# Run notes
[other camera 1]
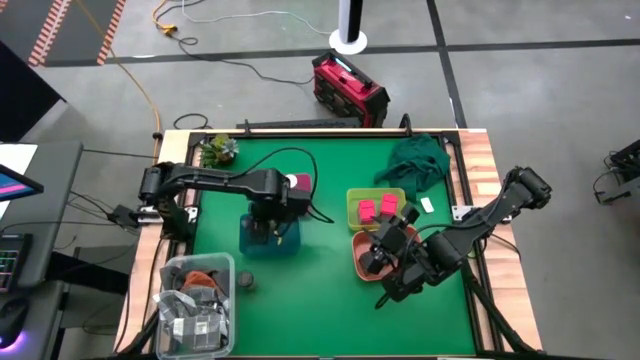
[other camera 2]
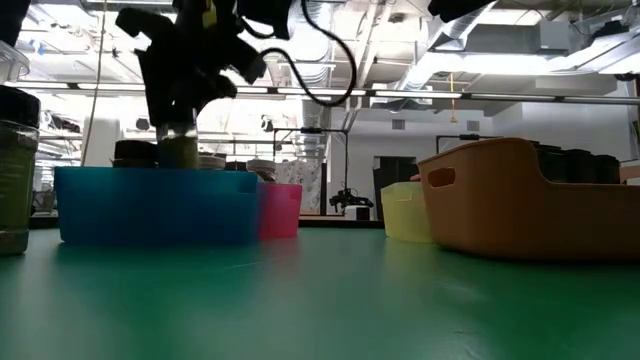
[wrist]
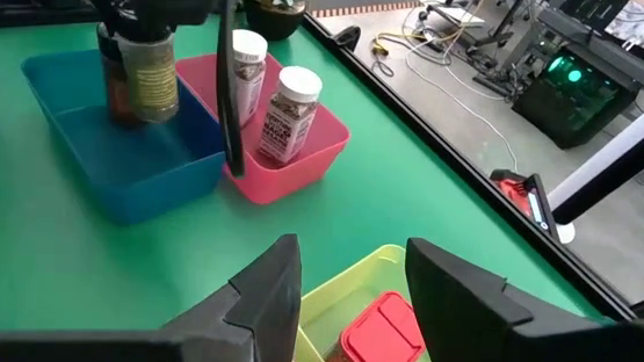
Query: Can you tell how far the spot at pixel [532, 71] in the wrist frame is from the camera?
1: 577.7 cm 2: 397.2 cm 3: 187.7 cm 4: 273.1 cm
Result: 4
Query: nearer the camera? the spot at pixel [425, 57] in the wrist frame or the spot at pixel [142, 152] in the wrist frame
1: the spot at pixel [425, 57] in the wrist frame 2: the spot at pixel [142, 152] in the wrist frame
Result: 2
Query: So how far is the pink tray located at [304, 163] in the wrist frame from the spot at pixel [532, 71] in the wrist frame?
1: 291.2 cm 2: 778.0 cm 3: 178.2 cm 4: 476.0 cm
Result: 1
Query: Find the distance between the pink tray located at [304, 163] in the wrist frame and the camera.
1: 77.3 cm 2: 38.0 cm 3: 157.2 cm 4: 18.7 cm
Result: 2
